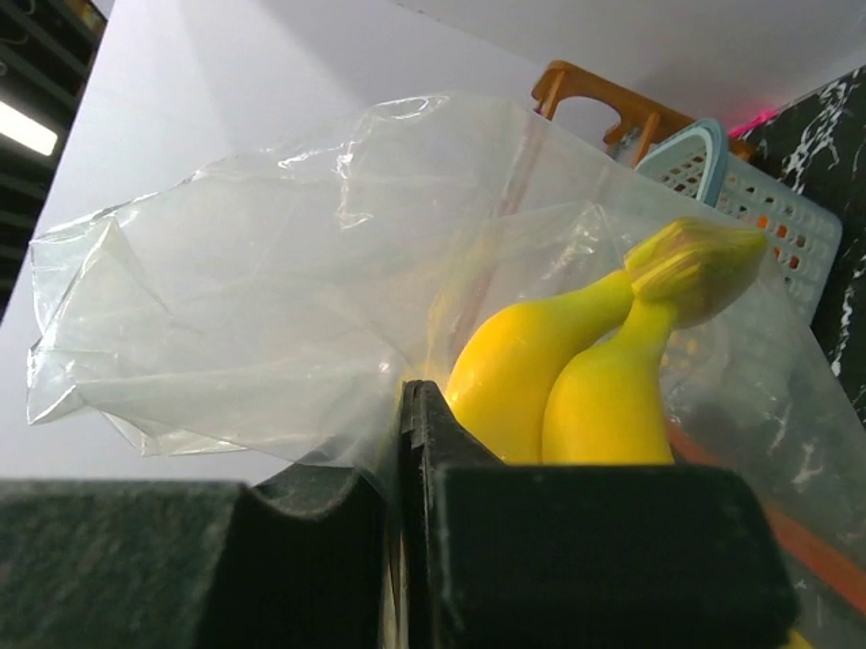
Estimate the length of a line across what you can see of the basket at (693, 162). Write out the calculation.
True size ≈ 20.0 cm
Edges: (673, 137), (828, 274)
Apparent size = √((828 - 673)² + (274 - 137)²) = 207 px
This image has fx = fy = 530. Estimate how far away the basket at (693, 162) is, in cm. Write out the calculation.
Depth = focal length · true size / apparent size = 530 · 20.0 / 207 = 51.2 cm
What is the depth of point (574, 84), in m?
0.680
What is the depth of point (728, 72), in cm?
70.2
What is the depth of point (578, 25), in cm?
72.8
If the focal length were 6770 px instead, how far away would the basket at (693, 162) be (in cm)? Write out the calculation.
Depth = focal length · true size / apparent size = 6770 · 20.0 / 207 = 654.1 cm
